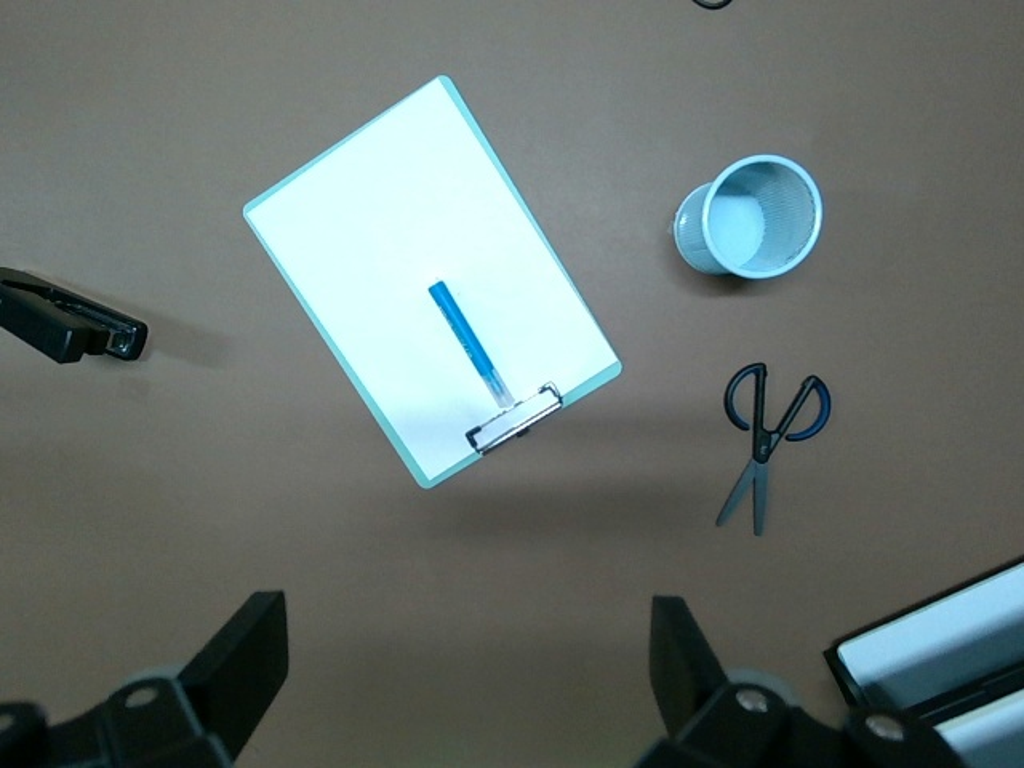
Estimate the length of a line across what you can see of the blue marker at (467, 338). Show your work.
Actual span ≈ 13.1 cm
Opposite edges: (434, 283), (509, 407)
Span in the image = √((509 − 434)² + (407 − 283)²) = 145 px
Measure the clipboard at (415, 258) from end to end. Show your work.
Actual span ≈ 30.8 cm
Opposite edges: (343, 140), (522, 432)
Span in the image = √((522 − 343)² + (432 − 140)²) = 342 px
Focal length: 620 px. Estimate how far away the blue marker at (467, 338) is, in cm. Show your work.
Distance = focal length × actual span ÷ span in the image = 620 × 13.1 ÷ 145 = 56.0 cm
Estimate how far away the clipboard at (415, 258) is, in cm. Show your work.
Distance = focal length × actual span ÷ span in the image = 620 × 30.8 ÷ 342 = 55.8 cm
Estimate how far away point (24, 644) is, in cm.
62.2
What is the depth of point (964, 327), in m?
0.560
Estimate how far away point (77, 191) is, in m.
0.561
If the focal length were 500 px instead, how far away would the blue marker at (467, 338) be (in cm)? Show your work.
Distance = focal length × actual span ÷ span in the image = 500 × 13.1 ÷ 145 = 45.2 cm
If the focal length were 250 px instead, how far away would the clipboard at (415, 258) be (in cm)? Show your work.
Distance = focal length × actual span ÷ span in the image = 250 × 30.8 ÷ 342 = 22.5 cm
